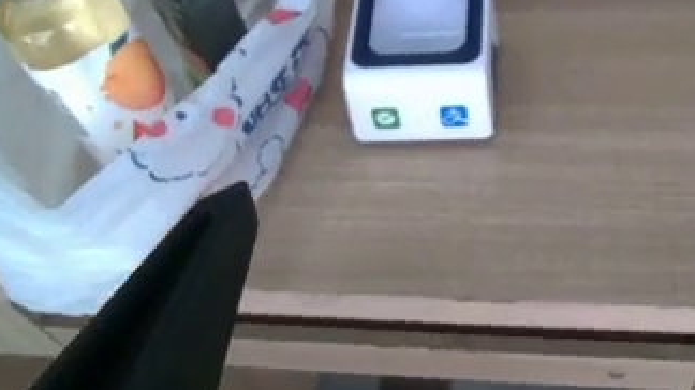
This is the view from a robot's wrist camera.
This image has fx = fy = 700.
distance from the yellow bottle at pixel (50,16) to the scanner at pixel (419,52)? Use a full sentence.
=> The 3D distance between the yellow bottle at pixel (50,16) and the scanner at pixel (419,52) comes to 8.0 inches.
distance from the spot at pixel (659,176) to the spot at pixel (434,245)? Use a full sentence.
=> The 3D distance between the spot at pixel (659,176) and the spot at pixel (434,245) comes to 5.9 inches.
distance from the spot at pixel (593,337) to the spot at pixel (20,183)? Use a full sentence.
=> The 3D distance between the spot at pixel (593,337) and the spot at pixel (20,183) comes to 14.5 inches.
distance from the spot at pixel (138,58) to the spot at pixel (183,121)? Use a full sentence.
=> The 3D distance between the spot at pixel (138,58) and the spot at pixel (183,121) comes to 2.2 inches.
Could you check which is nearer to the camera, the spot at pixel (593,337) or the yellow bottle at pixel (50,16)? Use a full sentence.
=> In this photo, of the spot at pixel (593,337) and the yellow bottle at pixel (50,16), the one closer to the camera is the yellow bottle at pixel (50,16).
